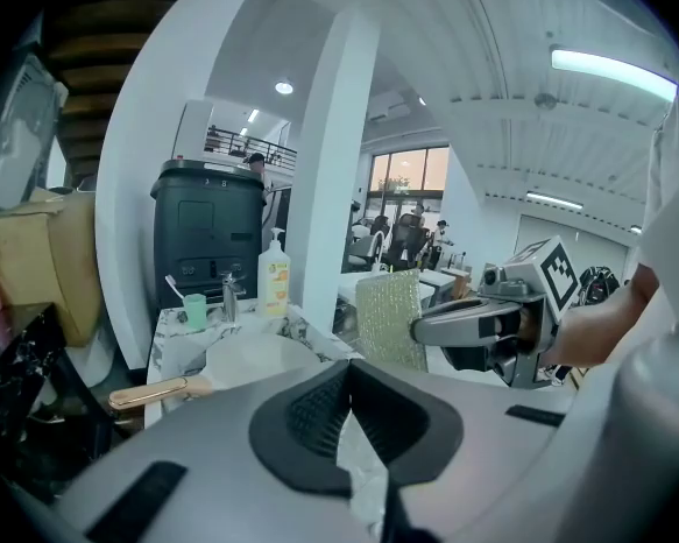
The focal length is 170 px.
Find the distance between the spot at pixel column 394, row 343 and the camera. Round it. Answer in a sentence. Measured from the camera, the spot at pixel column 394, row 343 is 7 in away.
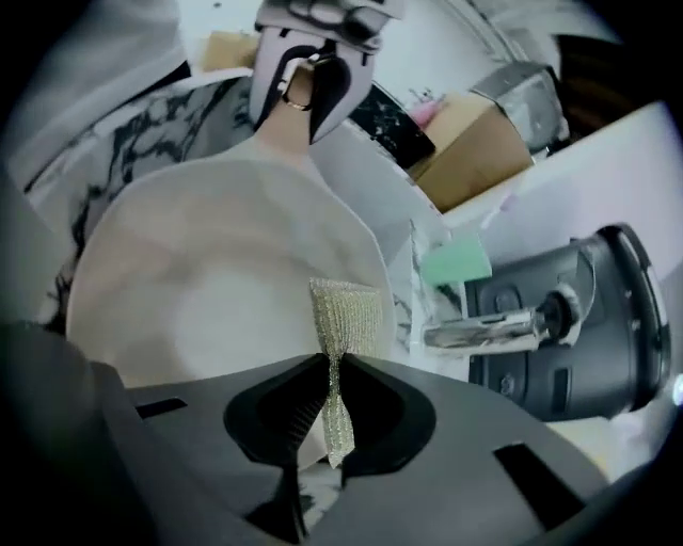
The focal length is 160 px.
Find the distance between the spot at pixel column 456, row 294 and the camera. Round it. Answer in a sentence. Measured from the camera, the spot at pixel column 456, row 294 is 9 in away.
